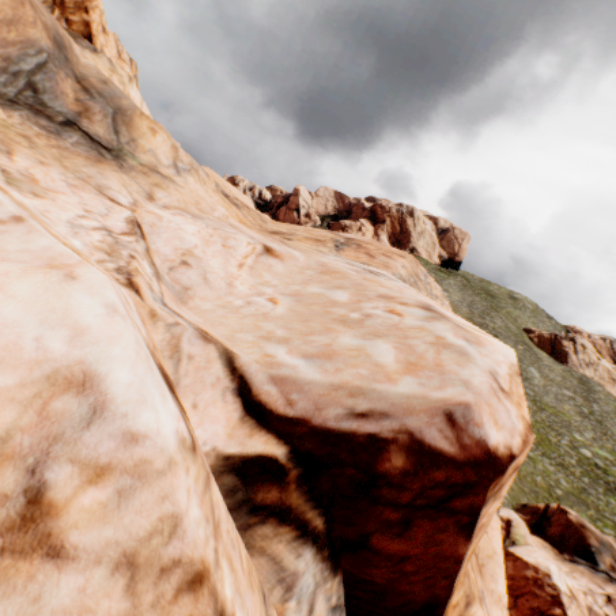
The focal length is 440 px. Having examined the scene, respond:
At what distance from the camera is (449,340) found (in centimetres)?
779

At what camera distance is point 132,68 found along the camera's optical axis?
3089cm

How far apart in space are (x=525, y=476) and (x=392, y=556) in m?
37.4

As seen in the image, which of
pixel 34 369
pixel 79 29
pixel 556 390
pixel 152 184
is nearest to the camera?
pixel 34 369

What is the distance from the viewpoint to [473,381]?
6.76 metres

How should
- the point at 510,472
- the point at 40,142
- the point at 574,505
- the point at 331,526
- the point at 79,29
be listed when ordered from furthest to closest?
1. the point at 574,505
2. the point at 79,29
3. the point at 40,142
4. the point at 510,472
5. the point at 331,526

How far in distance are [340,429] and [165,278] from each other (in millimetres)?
4138

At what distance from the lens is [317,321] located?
27.2 ft

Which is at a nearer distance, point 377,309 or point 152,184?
point 377,309

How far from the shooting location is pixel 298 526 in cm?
565

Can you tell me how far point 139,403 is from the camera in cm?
329

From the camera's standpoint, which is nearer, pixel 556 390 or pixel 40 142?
pixel 40 142

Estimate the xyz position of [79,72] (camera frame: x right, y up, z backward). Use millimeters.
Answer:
(-6635, 6864, -12157)

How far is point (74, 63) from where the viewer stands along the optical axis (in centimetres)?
1192

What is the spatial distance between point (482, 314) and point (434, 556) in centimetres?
7744

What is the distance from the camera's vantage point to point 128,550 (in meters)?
3.00

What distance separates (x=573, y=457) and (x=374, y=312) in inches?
1818

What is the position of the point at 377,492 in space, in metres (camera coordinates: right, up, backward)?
(0.94, -2.45, -6.10)

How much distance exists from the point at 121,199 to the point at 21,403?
22.8 ft

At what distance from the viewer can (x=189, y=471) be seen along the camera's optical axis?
3.61m

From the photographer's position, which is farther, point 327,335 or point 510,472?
point 327,335

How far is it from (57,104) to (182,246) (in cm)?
553

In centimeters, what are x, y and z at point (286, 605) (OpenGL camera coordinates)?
(-24, -341, -539)
